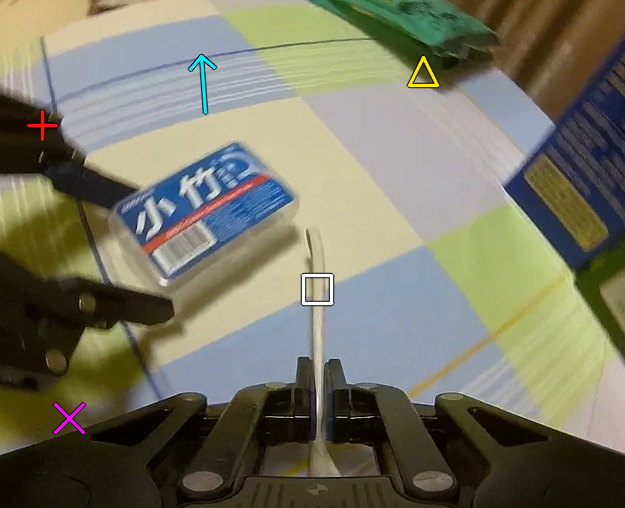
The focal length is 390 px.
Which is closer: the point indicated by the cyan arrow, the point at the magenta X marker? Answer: the point at the magenta X marker
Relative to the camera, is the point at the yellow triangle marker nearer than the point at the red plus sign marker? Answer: no
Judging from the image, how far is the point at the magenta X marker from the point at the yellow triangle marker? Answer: 15 in
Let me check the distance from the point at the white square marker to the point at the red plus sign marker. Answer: 6 in
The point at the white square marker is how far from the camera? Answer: 8 in
